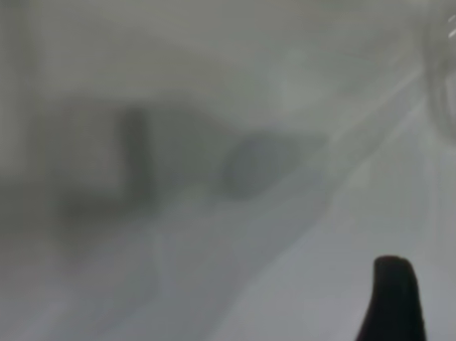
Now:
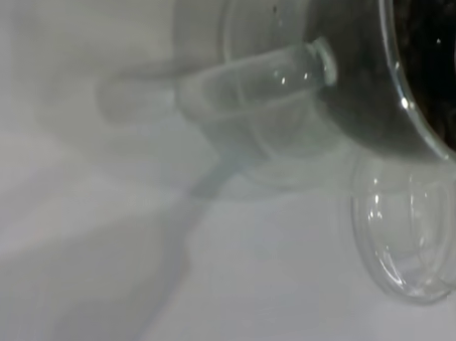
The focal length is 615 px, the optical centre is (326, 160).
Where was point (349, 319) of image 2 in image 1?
[403, 101]
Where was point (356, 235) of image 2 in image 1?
[441, 6]
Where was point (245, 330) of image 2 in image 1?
[315, 30]
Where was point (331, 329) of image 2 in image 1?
[386, 99]
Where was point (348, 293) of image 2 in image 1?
[412, 69]
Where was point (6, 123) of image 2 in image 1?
out of view
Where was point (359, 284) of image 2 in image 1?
[424, 67]
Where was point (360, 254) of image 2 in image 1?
[436, 32]
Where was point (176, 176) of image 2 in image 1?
out of view
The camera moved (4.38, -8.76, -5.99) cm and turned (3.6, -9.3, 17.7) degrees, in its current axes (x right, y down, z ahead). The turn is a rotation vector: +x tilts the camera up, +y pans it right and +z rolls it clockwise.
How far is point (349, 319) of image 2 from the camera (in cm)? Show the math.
Match in image 1: (403, 101)
Lens distortion: small
With the camera's turn undone = (403, 101) rotated by (-3.6, 9.3, -17.7) degrees = (489, 101)
Disparity in y = 101 − 319 = -218 px
Pixels from centre = 101 − 160 = -59 px
Depth = (focal length × move down − pixels from centre × move ahead) ÷ disparity = (615 × (-8.76) − (-59) × (-5.99)) ÷ (-218) = (-5387.4 − 353.41) ÷ (-218) = -5740.81 ÷ (-218) = 26.3 cm
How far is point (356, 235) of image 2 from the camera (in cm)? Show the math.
Match in image 1: (441, 6)
Lens distortion: small
With the camera's turn undone = (441, 6) rotated by (-3.6, 9.3, -17.7) degrees = (496, -3)
Disparity in y = -3 − 235 = -238 px
Pixels from centre = -3 − 160 = -163 px
Depth = (focal length × move down − pixels from centre × move ahead) ÷ disparity = (615 × (-8.76) − (-163) × (-5.99)) ÷ (-238) = (-5387.4 − 976.37) ÷ (-238) = -6363.77 ÷ (-238) = 26.7 cm
